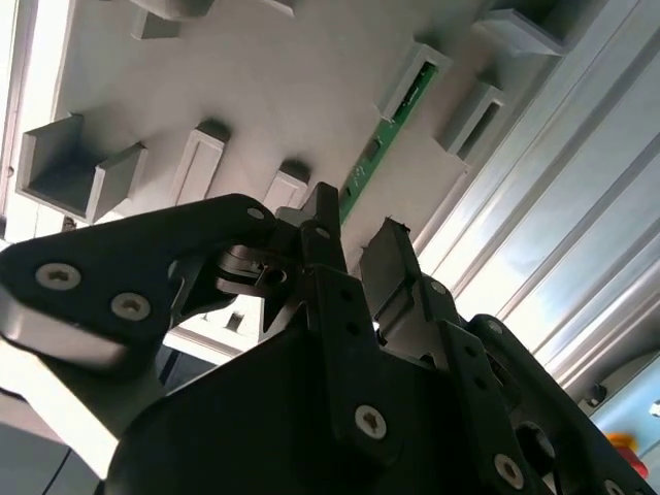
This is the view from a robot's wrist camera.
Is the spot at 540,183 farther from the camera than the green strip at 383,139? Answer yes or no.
Yes.
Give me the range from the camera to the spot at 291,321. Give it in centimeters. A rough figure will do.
Roughly 10 cm.
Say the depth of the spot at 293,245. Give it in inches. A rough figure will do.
Roughly 5 in.
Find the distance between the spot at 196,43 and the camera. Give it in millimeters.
Roughly 194 mm.
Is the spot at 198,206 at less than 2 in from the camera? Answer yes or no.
No.
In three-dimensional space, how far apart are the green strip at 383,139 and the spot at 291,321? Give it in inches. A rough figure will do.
Roughly 5 in.
